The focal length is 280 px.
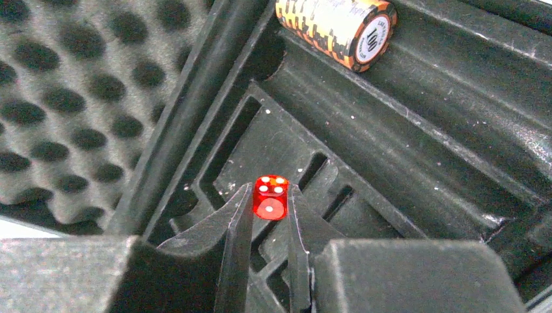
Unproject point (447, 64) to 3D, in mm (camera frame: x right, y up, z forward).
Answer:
(90, 49, 152)

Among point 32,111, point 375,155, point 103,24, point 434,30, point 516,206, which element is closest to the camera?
point 516,206

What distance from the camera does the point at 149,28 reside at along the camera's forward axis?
208mm

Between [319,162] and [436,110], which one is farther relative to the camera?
[319,162]

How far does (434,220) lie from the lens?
14.8 centimetres

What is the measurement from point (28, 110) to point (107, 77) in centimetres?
6.9

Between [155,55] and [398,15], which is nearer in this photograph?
[398,15]

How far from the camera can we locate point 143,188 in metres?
0.240

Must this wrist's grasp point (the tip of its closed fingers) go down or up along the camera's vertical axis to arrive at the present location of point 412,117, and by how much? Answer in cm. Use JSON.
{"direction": "up", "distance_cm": 3.8}

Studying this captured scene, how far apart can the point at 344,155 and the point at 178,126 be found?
12.9cm

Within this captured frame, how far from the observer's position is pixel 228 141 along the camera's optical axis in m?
0.239

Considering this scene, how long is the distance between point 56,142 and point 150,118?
84mm

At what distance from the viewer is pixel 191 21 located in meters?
0.209

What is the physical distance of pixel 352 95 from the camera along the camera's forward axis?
18.1 cm

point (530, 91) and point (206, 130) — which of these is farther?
point (206, 130)

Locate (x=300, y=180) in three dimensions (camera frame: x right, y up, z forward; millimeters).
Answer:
(13, -18, 195)

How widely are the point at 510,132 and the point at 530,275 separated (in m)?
0.065

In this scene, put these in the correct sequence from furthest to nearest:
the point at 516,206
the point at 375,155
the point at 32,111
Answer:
the point at 32,111 > the point at 375,155 > the point at 516,206

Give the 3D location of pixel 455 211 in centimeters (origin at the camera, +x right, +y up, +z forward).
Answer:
(9.2, -3.0, 14.7)

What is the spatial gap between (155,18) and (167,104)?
0.203 feet

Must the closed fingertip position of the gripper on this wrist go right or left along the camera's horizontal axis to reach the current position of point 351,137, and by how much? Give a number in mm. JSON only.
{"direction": "right", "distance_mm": 52}

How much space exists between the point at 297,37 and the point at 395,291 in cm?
19.0

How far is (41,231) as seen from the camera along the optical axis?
0.253 meters

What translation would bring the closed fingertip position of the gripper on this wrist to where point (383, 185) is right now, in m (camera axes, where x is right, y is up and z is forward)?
(0.064, 0.001, 0.013)

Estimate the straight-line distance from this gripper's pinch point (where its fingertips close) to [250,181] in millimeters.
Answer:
88

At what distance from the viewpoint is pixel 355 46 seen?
0.504 feet

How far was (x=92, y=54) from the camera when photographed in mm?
211
